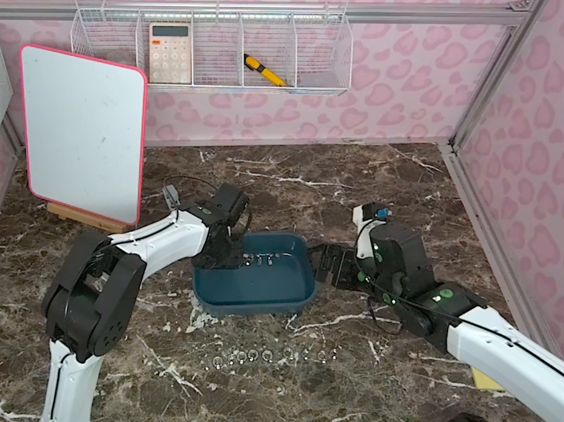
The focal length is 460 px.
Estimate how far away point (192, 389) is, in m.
0.838
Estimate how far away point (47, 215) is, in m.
1.086
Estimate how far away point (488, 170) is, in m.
1.160
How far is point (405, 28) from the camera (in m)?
1.027
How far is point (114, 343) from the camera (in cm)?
56.4
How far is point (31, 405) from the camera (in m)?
0.826
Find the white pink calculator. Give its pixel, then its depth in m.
(171, 42), 0.964 m
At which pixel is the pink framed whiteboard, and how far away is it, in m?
(76, 133), 1.360 m
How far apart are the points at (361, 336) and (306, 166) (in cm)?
44.7
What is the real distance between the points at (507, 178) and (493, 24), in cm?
35.5
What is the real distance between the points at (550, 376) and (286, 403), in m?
0.454
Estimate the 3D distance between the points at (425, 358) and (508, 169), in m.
0.513
